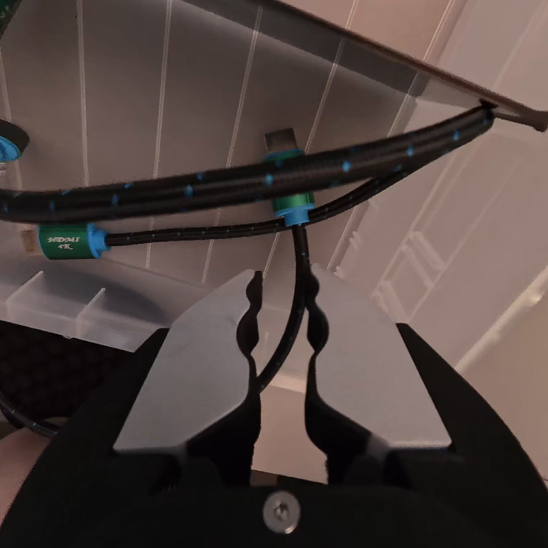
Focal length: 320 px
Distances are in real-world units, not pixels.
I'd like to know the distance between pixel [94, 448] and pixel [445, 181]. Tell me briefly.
From pixel [94, 448] to pixel [445, 181] it is 126 mm.

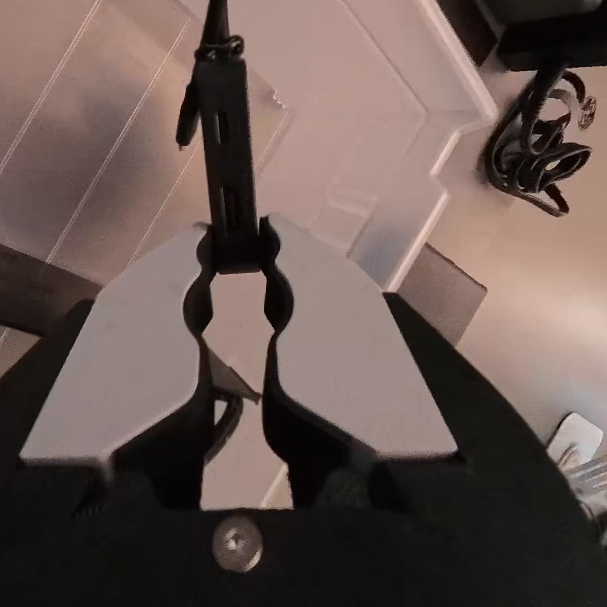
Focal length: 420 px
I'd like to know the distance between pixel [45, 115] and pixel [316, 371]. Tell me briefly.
From pixel [45, 115] to pixel [316, 371] it is 157 mm.

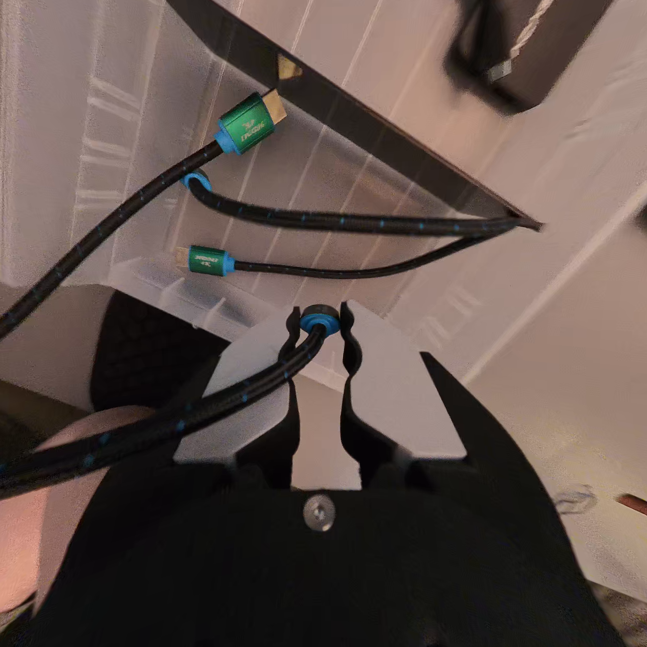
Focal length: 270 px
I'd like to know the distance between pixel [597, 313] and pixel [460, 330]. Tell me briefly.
From pixel [597, 313] to pixel [460, 330] it is 170 mm.

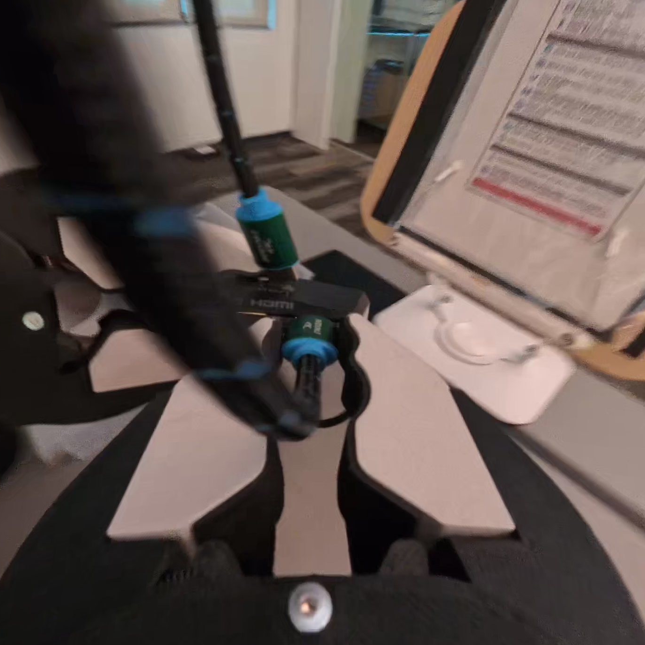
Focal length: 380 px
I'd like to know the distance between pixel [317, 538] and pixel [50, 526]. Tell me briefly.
From pixel [317, 538] to pixel [50, 526] it is 292 mm.

